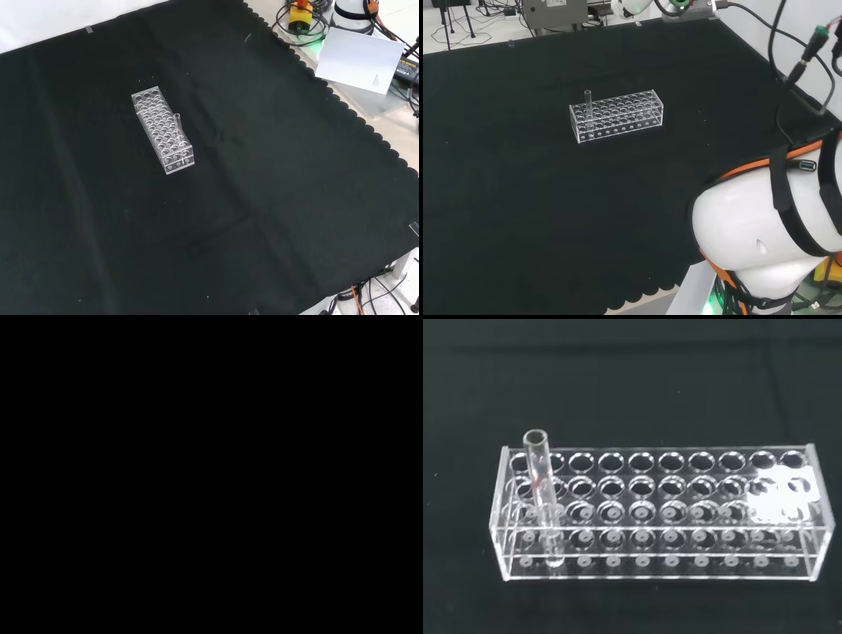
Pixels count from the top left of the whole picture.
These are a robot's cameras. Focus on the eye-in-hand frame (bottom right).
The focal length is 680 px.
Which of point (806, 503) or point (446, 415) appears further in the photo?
point (446, 415)

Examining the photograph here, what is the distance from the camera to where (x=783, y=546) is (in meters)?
0.545

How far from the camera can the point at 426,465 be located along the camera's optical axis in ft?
2.080

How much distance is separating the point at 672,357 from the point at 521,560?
11.59 inches

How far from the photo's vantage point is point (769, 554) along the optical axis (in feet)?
1.753

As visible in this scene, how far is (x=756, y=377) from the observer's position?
71.4cm

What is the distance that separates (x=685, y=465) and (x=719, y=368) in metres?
0.212

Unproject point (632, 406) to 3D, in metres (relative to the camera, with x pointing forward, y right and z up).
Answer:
(0.687, 0.000, 0.071)

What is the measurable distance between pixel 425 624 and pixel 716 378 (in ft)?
1.234

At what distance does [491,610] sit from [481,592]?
0.019 m

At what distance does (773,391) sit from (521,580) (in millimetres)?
322

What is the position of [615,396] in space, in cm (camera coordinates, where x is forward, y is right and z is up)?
(69.5, -1.7, 8.1)

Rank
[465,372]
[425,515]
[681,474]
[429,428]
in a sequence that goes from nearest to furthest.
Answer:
[681,474] → [425,515] → [429,428] → [465,372]

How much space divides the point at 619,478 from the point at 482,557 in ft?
0.439

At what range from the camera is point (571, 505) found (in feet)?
1.757

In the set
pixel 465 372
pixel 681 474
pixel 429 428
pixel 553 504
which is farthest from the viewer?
pixel 465 372

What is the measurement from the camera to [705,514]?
54.5cm

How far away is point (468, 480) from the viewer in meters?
0.622

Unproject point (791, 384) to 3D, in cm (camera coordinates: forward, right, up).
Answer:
(70.7, 16.3, 9.4)

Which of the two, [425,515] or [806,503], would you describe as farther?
[425,515]

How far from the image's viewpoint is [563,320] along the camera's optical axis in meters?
0.779

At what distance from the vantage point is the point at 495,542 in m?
0.516

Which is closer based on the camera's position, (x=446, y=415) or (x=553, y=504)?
(x=553, y=504)
